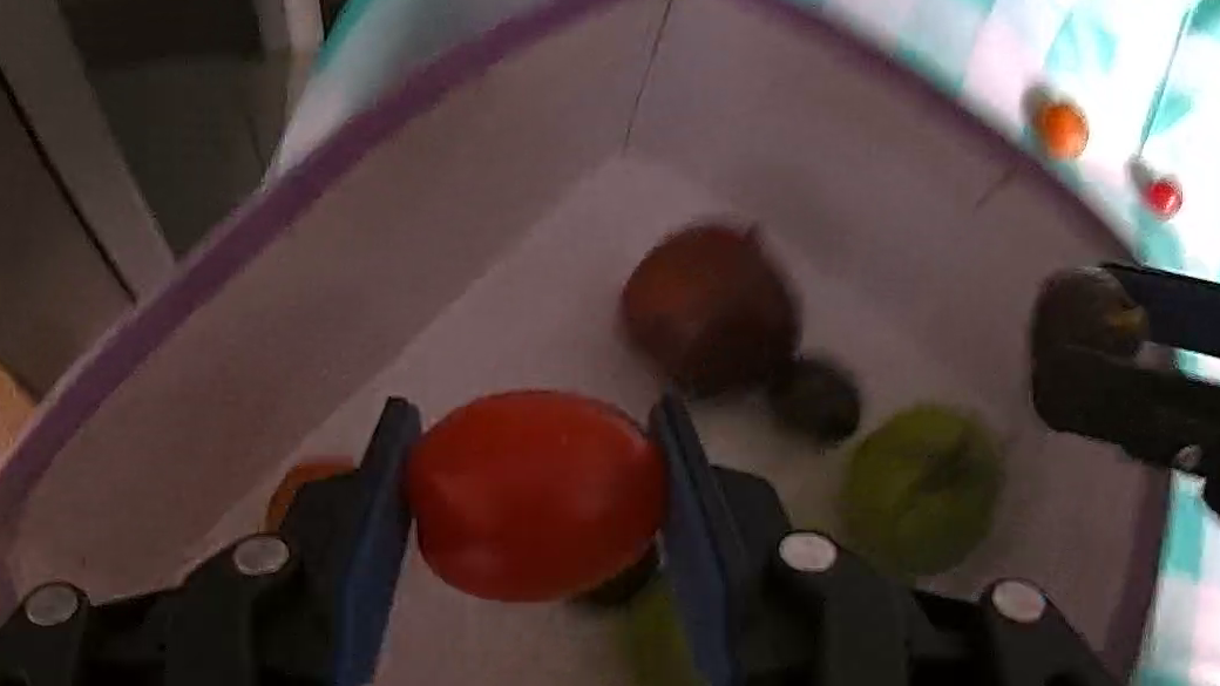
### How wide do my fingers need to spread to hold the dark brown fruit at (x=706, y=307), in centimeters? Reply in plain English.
The physical width of the dark brown fruit at (x=706, y=307) comes out to 5.6 cm.

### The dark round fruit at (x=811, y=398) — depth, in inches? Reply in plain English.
Relative to the camera, the dark round fruit at (x=811, y=398) sits at a depth of 10.1 in.

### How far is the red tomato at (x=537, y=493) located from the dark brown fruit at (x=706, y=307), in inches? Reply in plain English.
distance from the red tomato at (x=537, y=493) to the dark brown fruit at (x=706, y=307) is roughly 6.0 in

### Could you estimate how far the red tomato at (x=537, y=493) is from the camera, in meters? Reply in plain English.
The distance between the lens and the red tomato at (x=537, y=493) is 0.099 m.

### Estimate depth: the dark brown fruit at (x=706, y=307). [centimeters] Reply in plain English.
The dark brown fruit at (x=706, y=307) sits 23.8 cm from the camera.

